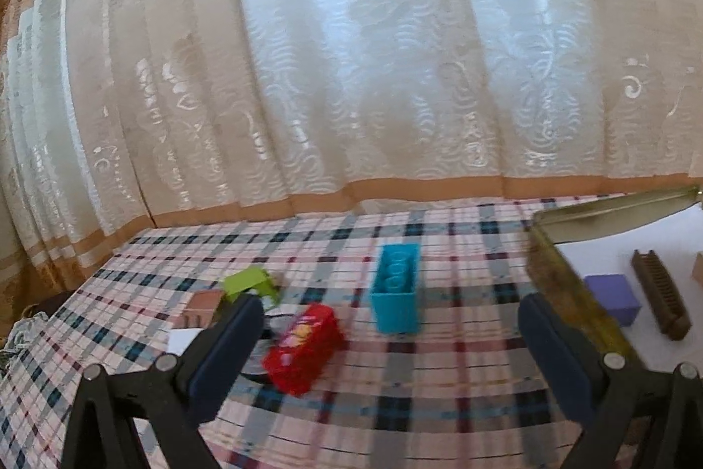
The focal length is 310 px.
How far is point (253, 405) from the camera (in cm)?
15.9
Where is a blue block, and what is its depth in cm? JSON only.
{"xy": [394, 287], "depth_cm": 20.4}
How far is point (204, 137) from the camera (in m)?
0.38
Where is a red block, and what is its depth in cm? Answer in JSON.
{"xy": [296, 360], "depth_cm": 16.5}
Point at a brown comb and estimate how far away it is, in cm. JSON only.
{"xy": [646, 269], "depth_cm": 18.8}
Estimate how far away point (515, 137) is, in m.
0.34
